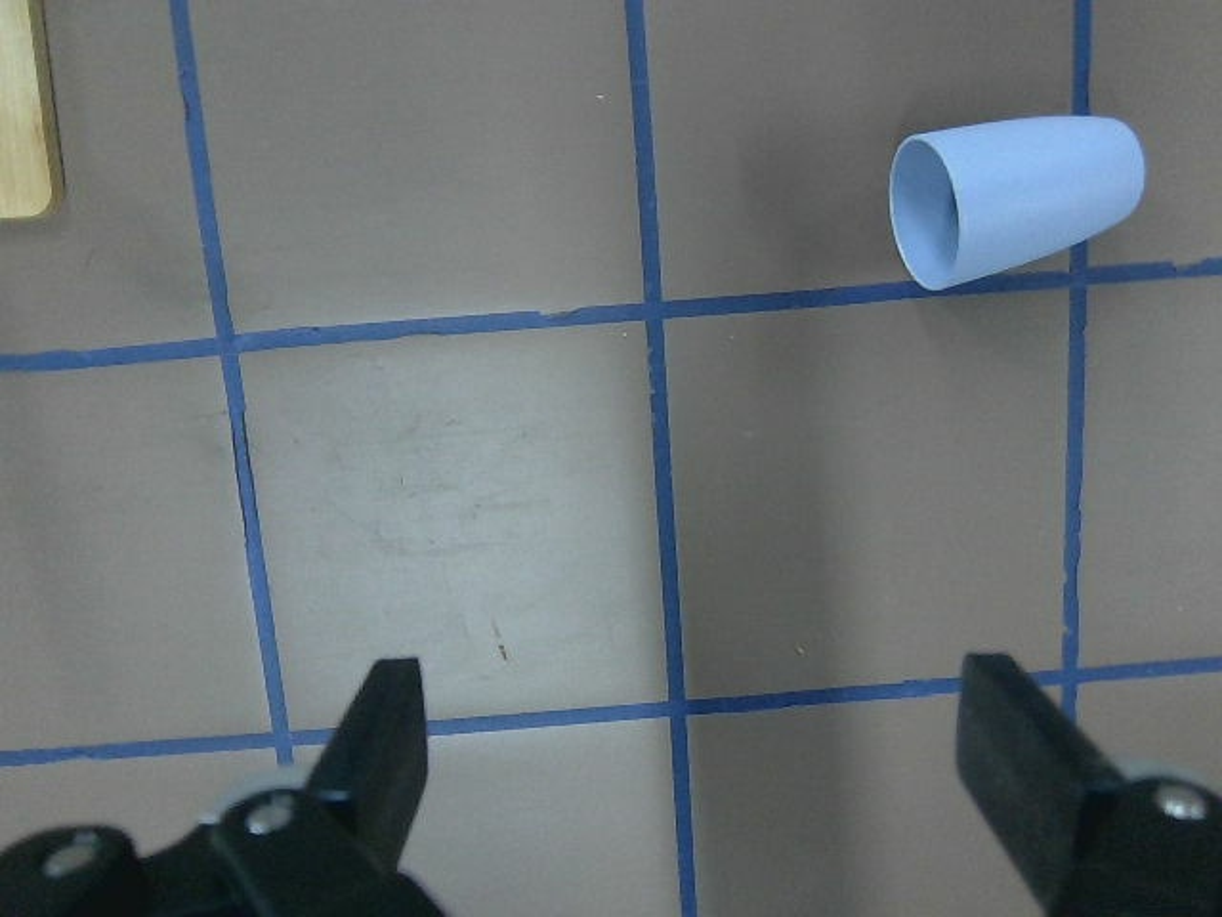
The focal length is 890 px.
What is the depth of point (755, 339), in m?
0.51
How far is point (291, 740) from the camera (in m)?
0.54
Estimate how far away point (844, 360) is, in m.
0.51
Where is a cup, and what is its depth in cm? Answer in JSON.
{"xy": [999, 195], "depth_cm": 42.6}
